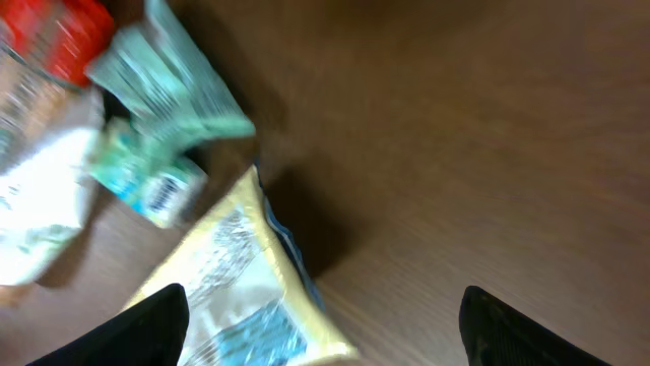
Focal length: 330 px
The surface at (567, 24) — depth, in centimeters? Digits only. 19.0
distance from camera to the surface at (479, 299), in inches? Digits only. 3.3
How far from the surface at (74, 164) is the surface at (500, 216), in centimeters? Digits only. 29.8
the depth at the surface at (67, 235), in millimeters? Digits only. 282
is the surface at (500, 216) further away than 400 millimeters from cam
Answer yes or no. No.
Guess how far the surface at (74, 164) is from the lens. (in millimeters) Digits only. 240
